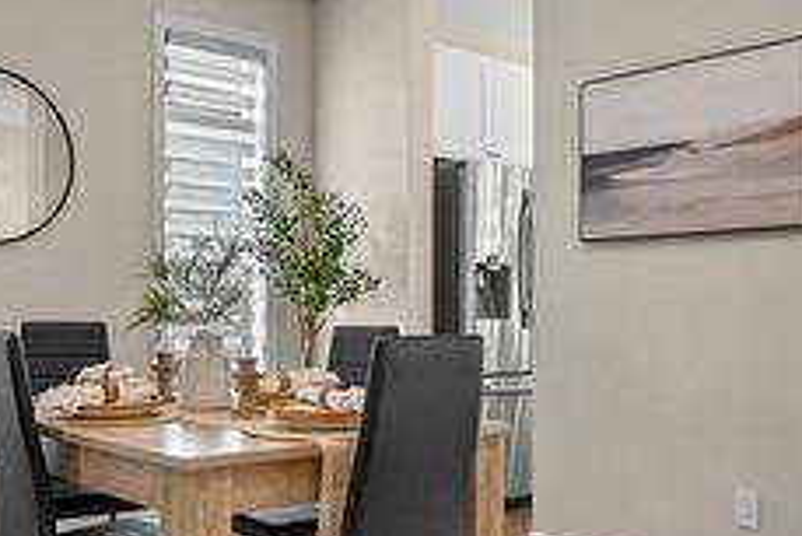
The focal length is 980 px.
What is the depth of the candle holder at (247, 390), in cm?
271.1
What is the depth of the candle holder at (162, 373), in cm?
284.4
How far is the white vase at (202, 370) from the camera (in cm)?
265.6
